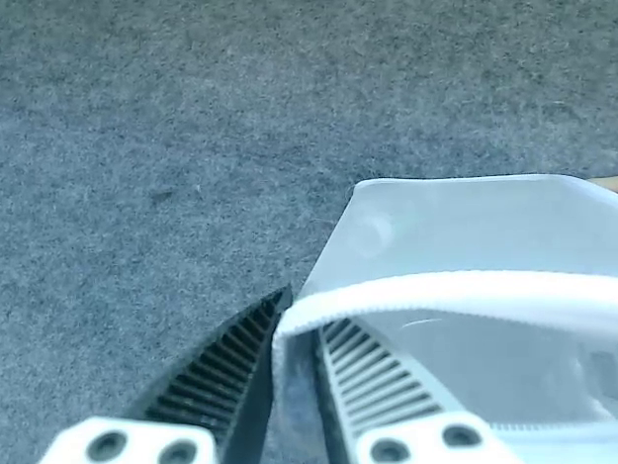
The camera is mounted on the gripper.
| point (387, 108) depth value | 29 centimetres |
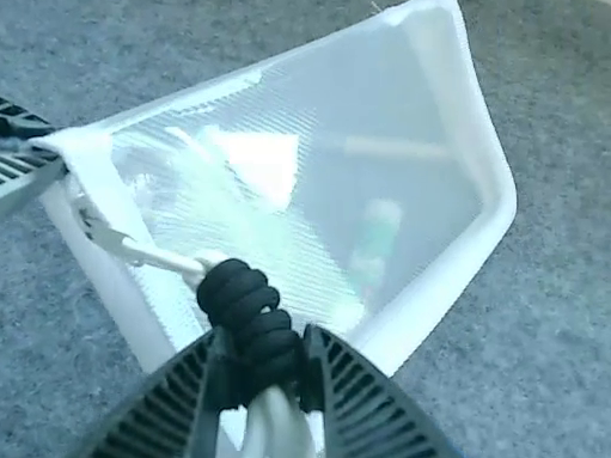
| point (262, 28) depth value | 36 centimetres |
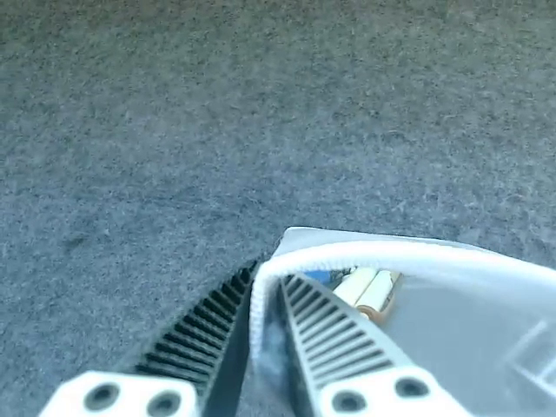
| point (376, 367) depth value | 8 centimetres |
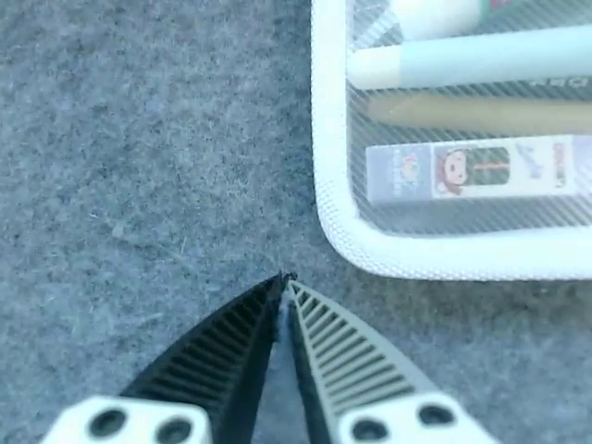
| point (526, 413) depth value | 13 centimetres |
